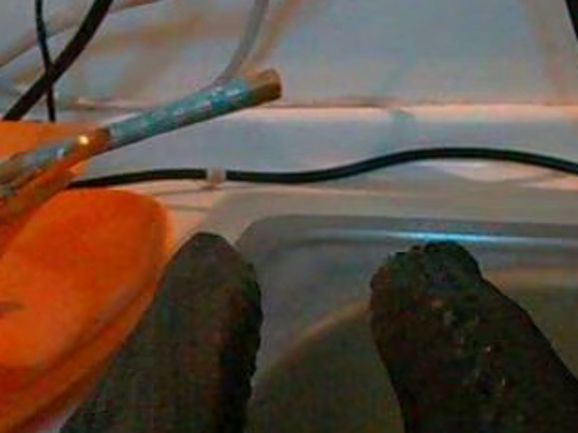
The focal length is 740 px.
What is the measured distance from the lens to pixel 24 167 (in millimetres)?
204

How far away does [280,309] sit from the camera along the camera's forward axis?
0.272m

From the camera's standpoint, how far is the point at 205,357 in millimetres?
75

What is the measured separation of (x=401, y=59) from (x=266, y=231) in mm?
113

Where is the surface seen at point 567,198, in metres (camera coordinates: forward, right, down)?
(0.343, 0.128, -0.008)

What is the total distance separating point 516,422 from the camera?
0.216ft

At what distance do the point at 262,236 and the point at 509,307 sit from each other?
0.249 metres

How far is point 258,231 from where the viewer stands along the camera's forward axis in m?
0.333

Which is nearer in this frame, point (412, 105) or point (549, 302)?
point (549, 302)

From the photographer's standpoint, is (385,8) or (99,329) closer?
(99,329)

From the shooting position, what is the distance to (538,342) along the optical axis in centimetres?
7.6

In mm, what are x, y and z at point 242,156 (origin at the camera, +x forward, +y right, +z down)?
(397, -25, -32)

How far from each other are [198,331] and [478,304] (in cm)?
3.1

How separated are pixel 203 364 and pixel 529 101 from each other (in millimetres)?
318

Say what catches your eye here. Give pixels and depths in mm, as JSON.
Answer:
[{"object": "orange plate", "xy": [35, 335], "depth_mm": 247}]

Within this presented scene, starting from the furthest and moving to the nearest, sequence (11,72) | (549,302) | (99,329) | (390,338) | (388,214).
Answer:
(11,72) > (388,214) > (549,302) > (99,329) > (390,338)

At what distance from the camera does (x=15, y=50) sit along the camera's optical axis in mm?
404

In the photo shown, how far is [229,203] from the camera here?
14.62 inches
